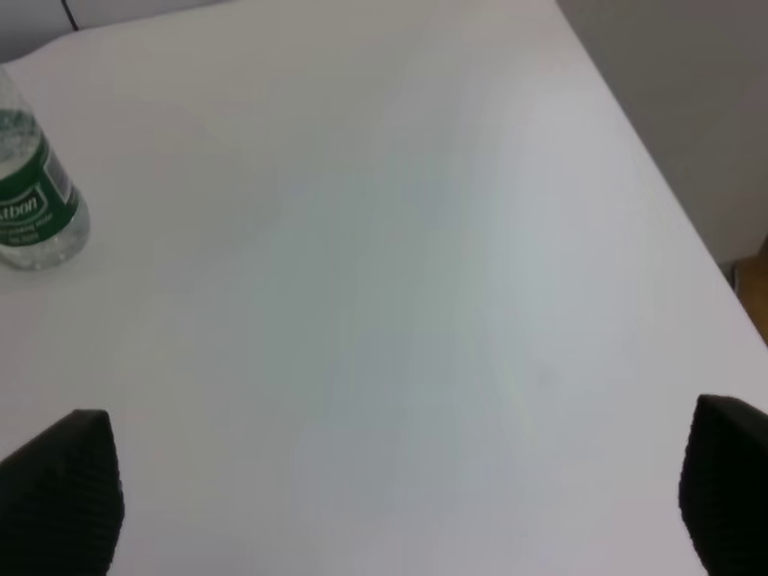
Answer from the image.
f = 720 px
From the wrist camera view, is the bottle at (29, 204) on the gripper's left side? Yes or no? Yes
